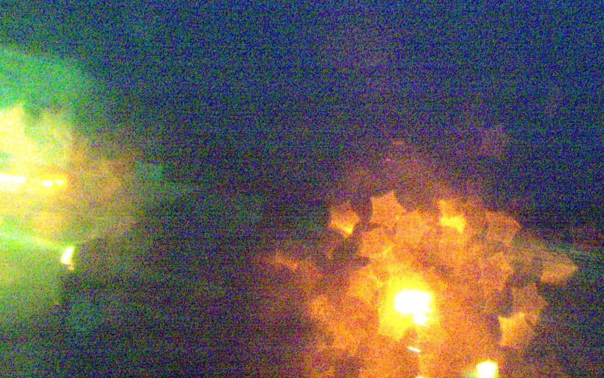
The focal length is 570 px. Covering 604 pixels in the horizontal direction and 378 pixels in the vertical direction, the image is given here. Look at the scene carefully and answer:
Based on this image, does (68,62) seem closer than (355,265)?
No

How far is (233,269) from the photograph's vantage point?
381 centimetres

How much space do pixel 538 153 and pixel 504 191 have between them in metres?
0.27

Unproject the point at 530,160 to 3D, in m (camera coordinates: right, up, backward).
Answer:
(1.17, 0.14, -2.81)

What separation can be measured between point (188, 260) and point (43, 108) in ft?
40.9

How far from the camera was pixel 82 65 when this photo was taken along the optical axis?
15759mm

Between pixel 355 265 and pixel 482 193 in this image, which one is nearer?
pixel 482 193

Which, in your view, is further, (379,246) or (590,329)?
(590,329)

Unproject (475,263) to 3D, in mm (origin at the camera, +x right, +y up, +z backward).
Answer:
(910, -377, -2902)

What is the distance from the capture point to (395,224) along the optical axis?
318 centimetres

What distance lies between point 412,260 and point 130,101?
14.4 meters

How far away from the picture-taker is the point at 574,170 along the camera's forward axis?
256 cm

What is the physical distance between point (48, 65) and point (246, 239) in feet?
42.8

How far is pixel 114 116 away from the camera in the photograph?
16348 millimetres

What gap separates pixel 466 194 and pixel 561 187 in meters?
0.54

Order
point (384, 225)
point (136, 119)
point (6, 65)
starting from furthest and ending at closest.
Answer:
point (136, 119) > point (6, 65) > point (384, 225)

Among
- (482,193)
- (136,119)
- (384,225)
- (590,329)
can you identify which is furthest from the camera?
(136,119)

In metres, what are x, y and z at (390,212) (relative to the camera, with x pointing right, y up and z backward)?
(0.51, -0.13, -3.27)

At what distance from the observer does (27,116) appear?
584 inches

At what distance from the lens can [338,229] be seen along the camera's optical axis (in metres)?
3.41

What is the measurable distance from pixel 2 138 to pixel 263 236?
12.6 metres

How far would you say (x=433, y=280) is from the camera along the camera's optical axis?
301 centimetres

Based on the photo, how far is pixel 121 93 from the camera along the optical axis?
16.2 m
